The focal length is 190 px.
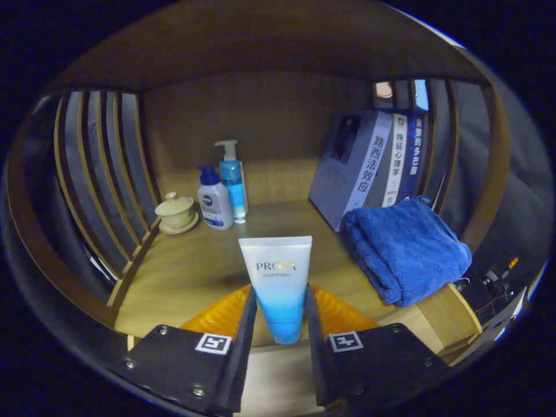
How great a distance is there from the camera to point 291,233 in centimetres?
34.1

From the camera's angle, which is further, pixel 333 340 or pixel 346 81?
pixel 346 81

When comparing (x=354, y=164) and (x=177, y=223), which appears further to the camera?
(x=177, y=223)

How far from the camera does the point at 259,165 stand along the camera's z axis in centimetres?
41.4

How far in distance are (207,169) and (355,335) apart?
32.8cm

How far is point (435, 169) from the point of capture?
0.781 ft

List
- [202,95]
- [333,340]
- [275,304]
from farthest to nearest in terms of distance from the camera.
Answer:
[202,95]
[275,304]
[333,340]

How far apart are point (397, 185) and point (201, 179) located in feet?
1.171

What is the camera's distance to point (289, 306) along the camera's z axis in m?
0.117

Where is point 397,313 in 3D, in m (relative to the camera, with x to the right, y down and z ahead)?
(0.146, 0.146, 0.164)

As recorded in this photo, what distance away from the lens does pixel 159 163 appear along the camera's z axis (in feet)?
1.188

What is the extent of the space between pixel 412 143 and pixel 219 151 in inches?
15.05

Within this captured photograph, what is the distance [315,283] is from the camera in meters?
0.229

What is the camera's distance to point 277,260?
10.6cm

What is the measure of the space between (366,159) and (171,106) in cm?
40.4

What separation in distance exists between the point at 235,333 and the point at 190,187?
403 millimetres

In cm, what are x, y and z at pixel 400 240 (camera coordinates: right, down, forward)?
(15.9, 4.6, 20.6)

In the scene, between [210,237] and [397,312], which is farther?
[210,237]

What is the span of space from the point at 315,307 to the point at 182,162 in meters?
0.409

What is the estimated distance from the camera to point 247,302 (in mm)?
109

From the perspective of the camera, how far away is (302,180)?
451mm

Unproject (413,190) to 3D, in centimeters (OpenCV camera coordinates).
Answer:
(25.3, -4.3, 29.0)

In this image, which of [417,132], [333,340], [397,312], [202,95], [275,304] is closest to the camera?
[333,340]
